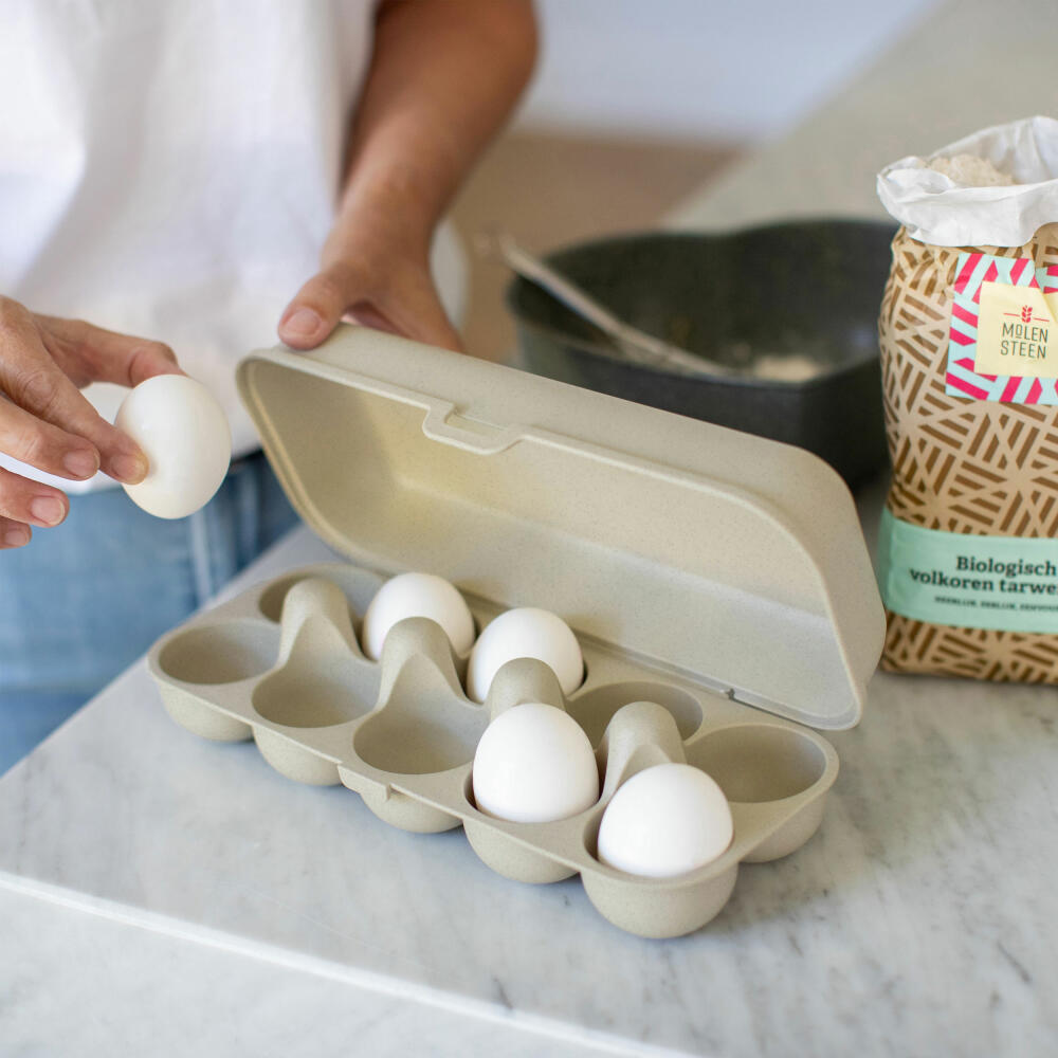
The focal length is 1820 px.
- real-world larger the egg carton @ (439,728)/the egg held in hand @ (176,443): the egg carton
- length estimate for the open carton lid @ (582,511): 25.5 cm
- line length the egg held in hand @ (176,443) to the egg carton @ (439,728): 13.7 cm
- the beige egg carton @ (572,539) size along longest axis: 24.1 cm
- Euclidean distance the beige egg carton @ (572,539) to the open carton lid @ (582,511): 1.7 cm
